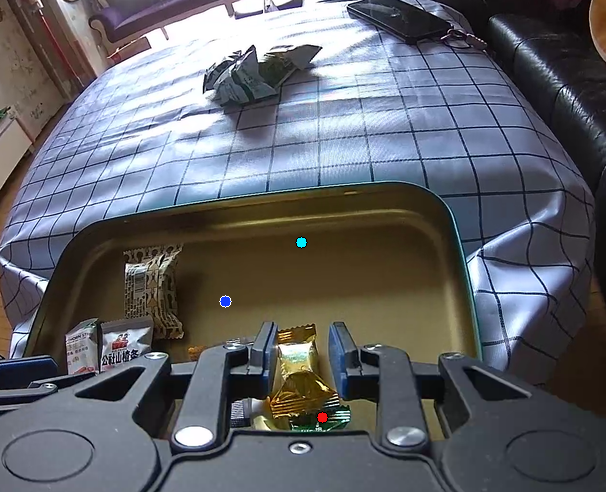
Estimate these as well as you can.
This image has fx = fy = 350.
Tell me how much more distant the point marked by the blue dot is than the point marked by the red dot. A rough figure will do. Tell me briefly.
7 cm, approximately.

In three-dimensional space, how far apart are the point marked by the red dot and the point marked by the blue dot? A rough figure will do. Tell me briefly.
Roughly 11 cm.

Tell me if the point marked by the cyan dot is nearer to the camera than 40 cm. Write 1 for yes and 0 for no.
1

